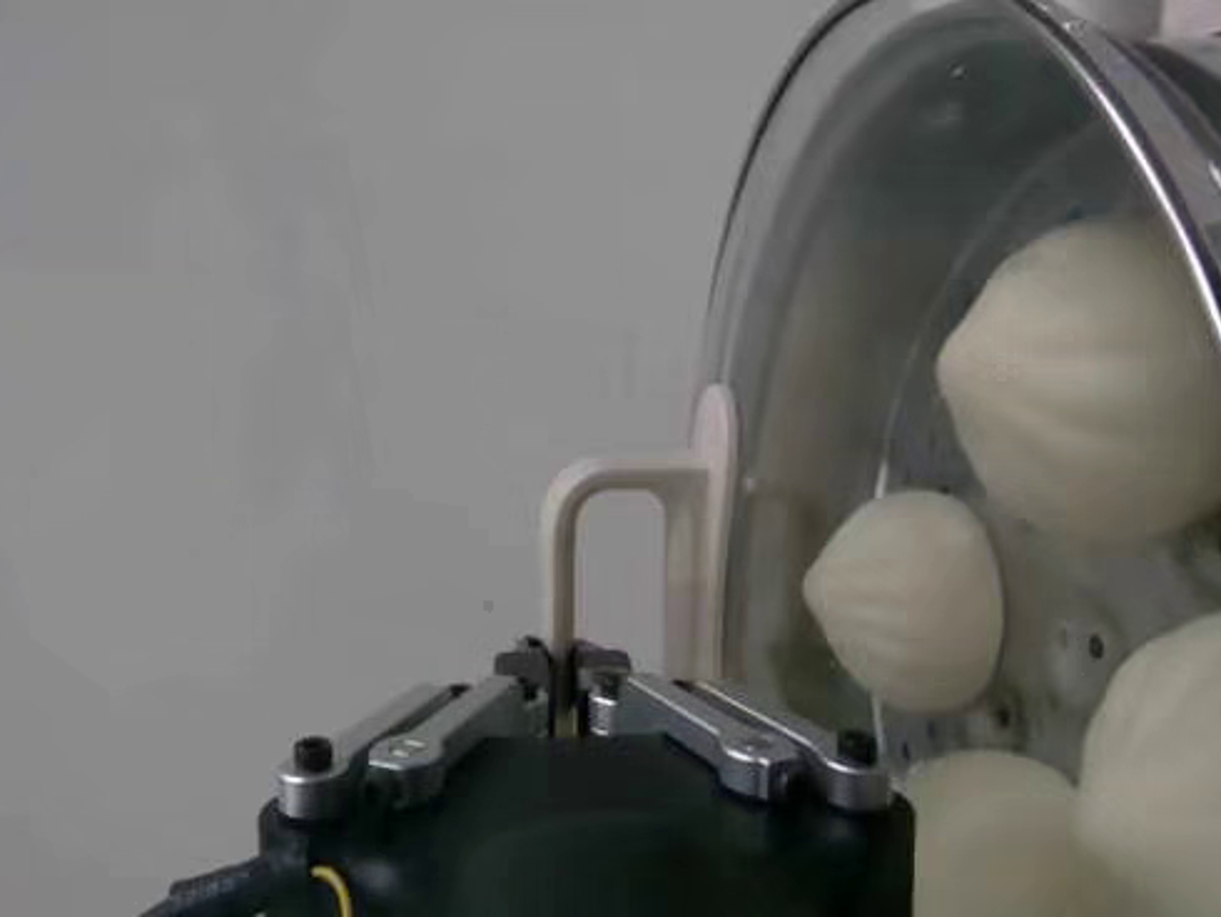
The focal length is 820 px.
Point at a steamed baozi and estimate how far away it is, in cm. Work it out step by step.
Pixel: (903, 581)
Opposite edges: (865, 507), (967, 701)
Size in pixels = sqrt((967 - 865)^2 + (701 - 507)^2) = 219 px
Real size: about 7.0 cm
Distance = focal length * real size / size in pixels = 820 * 7.0 / 219 = 26.2 cm
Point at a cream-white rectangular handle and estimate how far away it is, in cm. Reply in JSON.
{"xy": [688, 479], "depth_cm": 23.2}
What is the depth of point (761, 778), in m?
0.154
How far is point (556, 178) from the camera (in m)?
0.509
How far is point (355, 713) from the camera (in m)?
0.532
